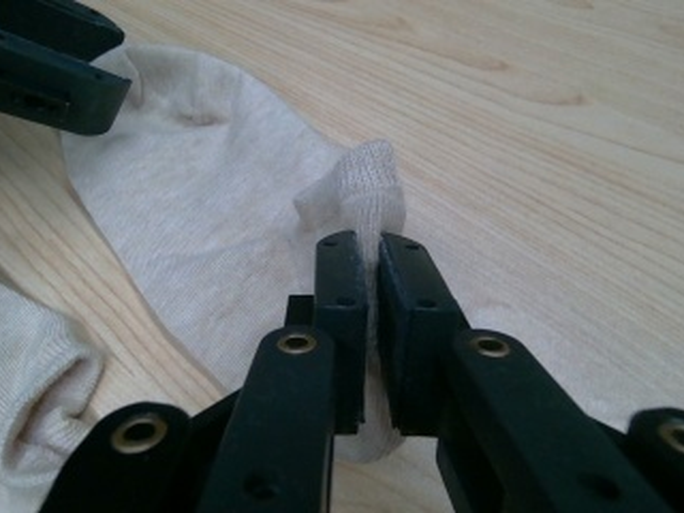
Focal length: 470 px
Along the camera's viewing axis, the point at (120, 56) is 166 mm out.
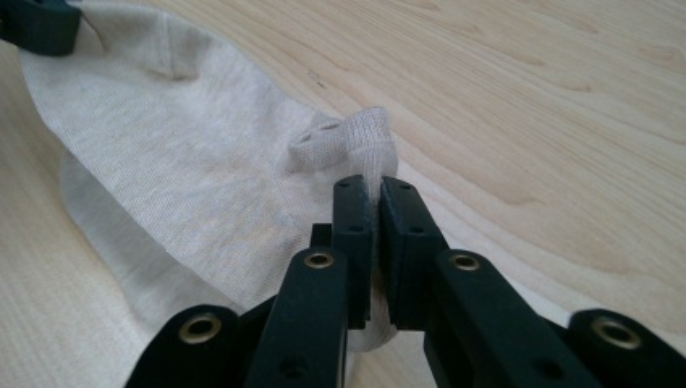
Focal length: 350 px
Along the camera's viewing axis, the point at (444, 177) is 184 mm out.
